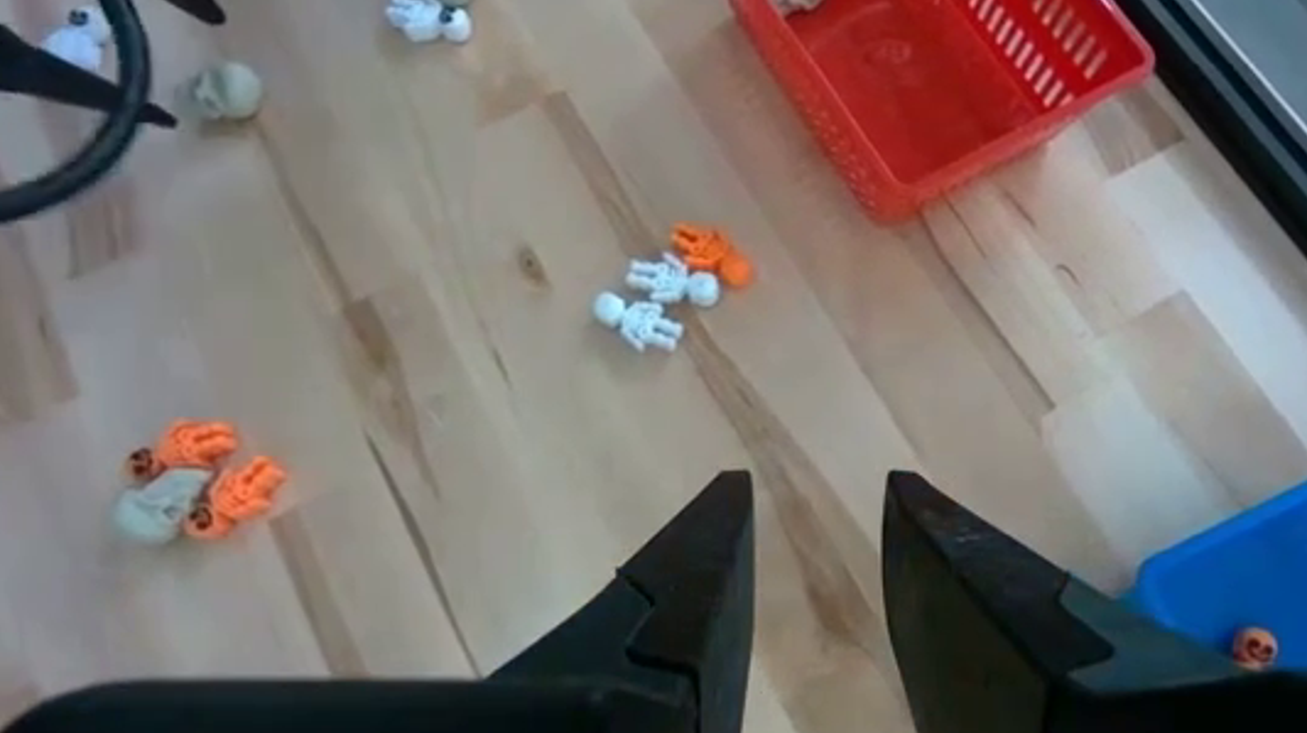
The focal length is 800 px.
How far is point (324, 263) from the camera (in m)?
0.317
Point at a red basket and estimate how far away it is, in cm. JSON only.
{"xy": [967, 42], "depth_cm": 34.8}
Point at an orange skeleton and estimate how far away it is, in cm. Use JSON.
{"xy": [236, 498], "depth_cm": 28.1}
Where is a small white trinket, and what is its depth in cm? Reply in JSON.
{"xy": [641, 322], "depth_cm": 30.1}
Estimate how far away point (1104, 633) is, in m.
0.065
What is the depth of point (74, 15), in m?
0.340
